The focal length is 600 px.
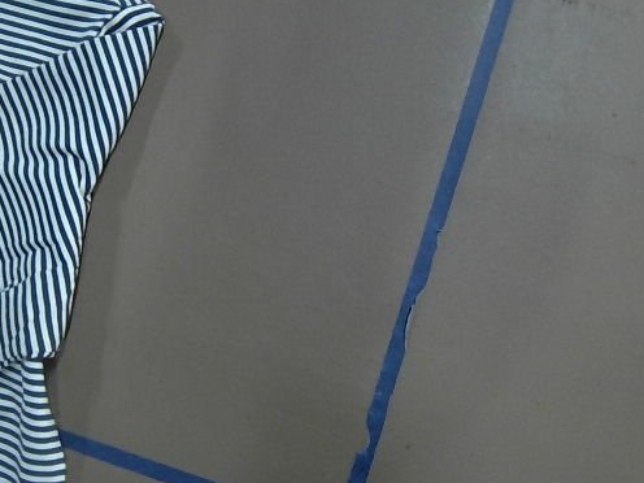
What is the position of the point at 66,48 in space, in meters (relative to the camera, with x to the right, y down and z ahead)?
(-0.154, -0.116, 0.364)

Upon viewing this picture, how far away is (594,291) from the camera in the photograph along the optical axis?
32.9cm

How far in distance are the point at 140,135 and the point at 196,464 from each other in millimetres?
194

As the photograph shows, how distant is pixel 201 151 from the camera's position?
0.35 metres

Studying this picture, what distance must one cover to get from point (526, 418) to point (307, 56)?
0.785ft

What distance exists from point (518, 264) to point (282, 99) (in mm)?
164

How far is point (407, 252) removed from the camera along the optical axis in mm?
339

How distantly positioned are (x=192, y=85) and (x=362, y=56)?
10.2 cm

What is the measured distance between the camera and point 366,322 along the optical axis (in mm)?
337

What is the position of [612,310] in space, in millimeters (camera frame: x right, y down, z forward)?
(158, 38, 328)

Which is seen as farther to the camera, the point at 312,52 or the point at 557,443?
the point at 312,52

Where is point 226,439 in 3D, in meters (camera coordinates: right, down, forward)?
(-0.054, 0.112, 0.335)

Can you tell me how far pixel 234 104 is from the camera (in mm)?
356

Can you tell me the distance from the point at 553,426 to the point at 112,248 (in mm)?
269

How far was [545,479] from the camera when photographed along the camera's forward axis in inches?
12.63

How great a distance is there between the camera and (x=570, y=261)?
332 millimetres

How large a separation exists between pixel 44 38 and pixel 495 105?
27.2 centimetres

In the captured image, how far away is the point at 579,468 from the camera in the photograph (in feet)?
1.05

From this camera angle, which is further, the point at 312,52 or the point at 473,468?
the point at 312,52

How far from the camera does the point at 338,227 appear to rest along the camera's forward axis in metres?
0.34
